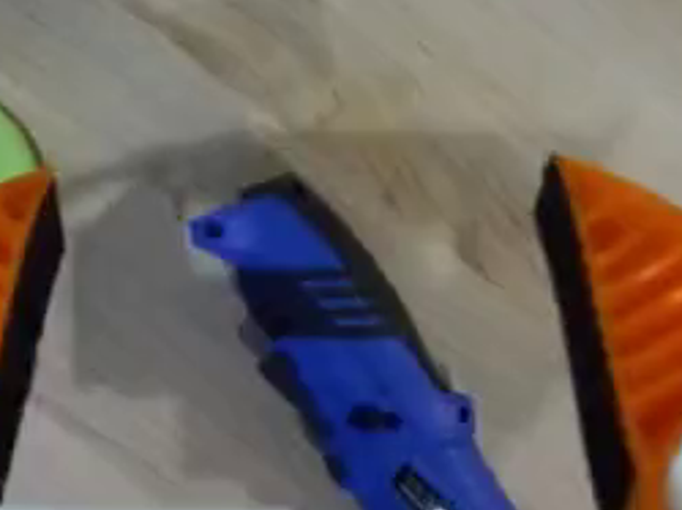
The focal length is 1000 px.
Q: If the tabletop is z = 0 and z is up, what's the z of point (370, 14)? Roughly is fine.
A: Approx. 0 cm
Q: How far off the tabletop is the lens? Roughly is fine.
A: Approx. 38 cm
